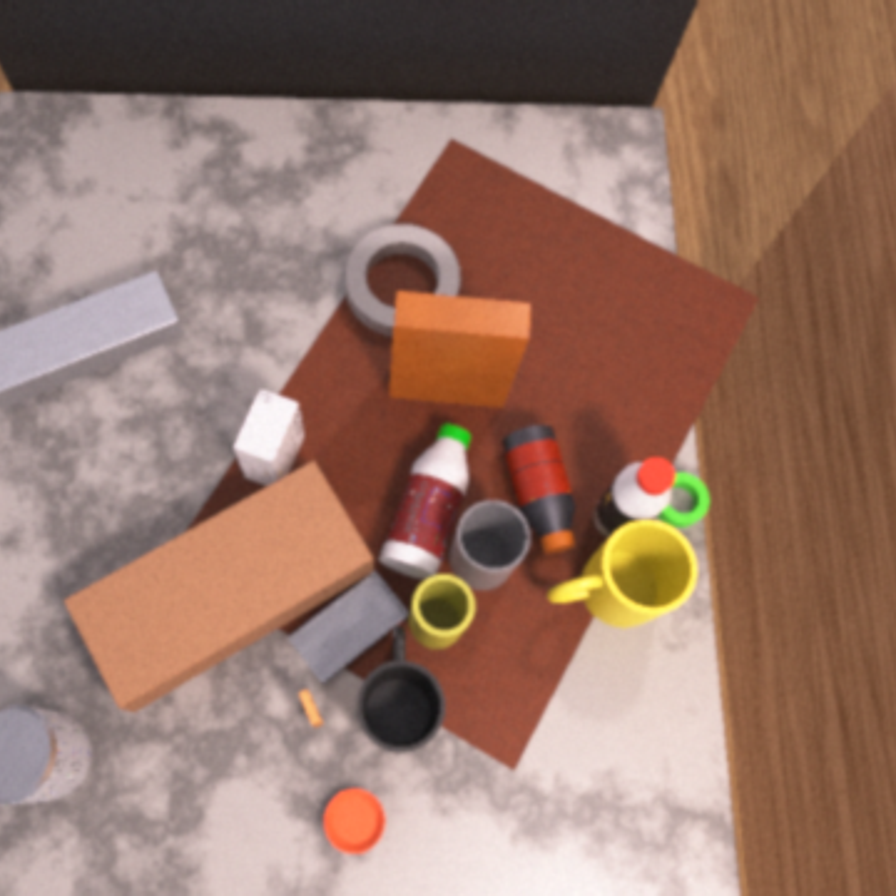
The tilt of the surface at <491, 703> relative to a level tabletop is 0 degrees.
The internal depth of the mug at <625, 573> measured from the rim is 9.9 cm.
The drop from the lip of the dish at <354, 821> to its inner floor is 1.1 cm.
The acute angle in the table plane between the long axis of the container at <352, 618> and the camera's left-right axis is 39 degrees.
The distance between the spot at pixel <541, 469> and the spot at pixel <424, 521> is 12.0 cm.
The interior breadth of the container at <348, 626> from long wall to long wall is 4.7 cm.
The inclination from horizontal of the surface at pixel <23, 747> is 0 degrees.
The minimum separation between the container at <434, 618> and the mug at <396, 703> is 0.9 cm.
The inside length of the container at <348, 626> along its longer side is 9.5 cm.
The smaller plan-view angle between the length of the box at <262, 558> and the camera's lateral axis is 32 degrees.
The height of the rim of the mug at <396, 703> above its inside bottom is 8.4 cm.
